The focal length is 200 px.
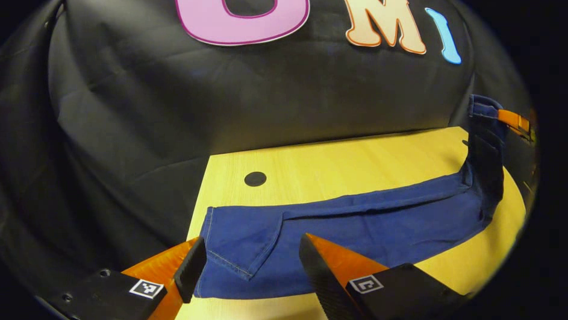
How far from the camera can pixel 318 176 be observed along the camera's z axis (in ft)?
1.50

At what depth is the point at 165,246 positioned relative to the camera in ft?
2.15

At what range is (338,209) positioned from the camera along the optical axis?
1.137 ft

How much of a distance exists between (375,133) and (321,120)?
0.658 feet

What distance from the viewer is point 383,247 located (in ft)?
0.90

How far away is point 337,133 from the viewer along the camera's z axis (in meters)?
0.55

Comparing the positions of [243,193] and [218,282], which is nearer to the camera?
[218,282]

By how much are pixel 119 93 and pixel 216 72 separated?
259 mm

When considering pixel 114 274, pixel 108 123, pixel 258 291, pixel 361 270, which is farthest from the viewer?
pixel 108 123

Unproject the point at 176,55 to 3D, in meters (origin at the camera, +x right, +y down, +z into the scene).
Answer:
(-0.222, -0.266, 0.316)

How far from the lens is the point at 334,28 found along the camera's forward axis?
0.33 m

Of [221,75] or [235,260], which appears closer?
[235,260]

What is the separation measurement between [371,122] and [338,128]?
11.3 centimetres

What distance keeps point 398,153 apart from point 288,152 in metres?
0.34

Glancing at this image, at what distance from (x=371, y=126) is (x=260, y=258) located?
0.50m

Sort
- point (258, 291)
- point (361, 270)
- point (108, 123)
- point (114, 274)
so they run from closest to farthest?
1. point (114, 274)
2. point (361, 270)
3. point (258, 291)
4. point (108, 123)

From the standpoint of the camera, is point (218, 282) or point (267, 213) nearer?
point (218, 282)

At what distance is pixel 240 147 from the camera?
1.762 feet

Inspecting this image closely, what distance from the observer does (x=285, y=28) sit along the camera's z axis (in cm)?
31.5

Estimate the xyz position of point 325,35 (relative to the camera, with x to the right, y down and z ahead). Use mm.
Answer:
(107, -307, 338)

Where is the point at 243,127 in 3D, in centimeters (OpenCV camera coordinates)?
(-10.4, -9.8, 49.1)

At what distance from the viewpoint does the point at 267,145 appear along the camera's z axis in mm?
548

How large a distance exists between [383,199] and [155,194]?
2.207 ft
